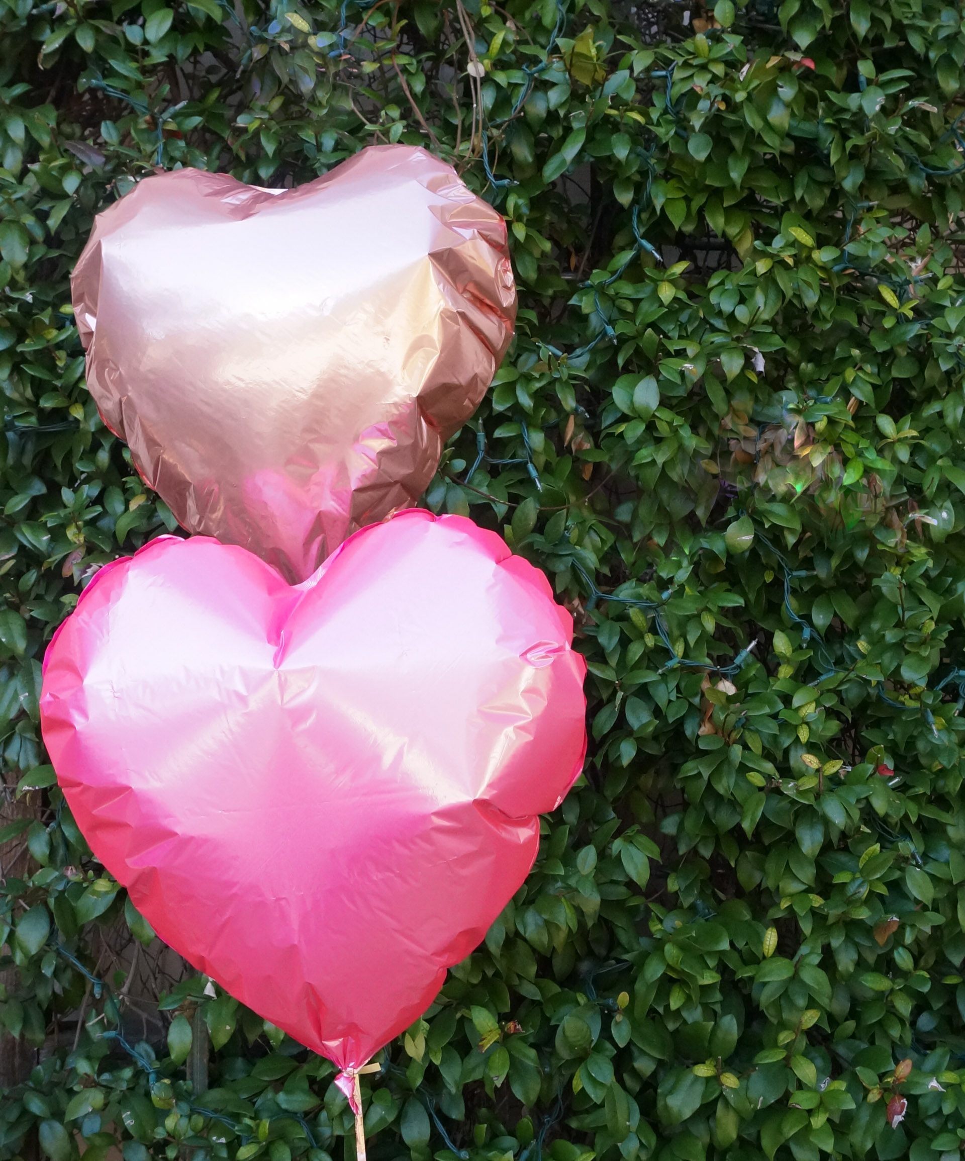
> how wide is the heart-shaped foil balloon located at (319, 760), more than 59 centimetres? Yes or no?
no
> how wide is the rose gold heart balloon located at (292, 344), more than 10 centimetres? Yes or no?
yes
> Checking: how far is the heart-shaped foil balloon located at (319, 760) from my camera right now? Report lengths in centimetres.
92 centimetres
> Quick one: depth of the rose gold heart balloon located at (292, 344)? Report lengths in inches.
40 inches
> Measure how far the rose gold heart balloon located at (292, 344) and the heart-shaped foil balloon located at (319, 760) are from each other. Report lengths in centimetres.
33 centimetres
